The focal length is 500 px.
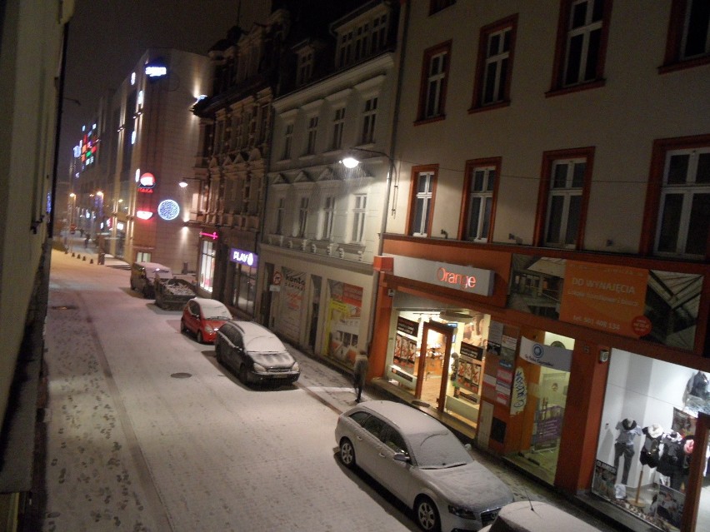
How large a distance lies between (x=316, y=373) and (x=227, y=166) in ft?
54.0

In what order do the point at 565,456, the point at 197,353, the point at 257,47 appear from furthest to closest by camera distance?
the point at 257,47 > the point at 197,353 > the point at 565,456

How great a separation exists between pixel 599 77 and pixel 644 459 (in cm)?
767

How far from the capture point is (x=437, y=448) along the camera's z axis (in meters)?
9.60

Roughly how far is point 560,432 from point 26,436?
10.7 metres

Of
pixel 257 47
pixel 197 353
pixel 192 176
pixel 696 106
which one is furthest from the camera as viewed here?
pixel 192 176

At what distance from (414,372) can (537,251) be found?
6172mm

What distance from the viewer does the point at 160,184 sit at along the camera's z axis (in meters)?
43.7

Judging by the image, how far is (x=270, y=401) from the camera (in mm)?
14727

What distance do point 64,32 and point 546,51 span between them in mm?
11366

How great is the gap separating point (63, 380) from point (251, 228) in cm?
1356

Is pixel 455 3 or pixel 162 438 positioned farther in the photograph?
pixel 455 3

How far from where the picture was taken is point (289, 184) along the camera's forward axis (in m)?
23.1

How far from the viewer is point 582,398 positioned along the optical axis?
33.0ft

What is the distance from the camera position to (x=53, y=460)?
9.83m

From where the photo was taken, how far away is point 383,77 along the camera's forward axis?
678 inches

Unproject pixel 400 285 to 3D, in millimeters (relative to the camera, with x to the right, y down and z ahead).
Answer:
(1416, 598, 15586)

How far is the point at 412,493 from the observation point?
9055mm

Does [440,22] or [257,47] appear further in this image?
[257,47]

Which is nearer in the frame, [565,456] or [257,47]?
[565,456]

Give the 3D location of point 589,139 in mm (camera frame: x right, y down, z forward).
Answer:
(4906, -2649, 10453)

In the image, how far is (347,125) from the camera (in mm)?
19266

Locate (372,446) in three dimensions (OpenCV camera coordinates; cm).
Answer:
(36, 367, 1014)
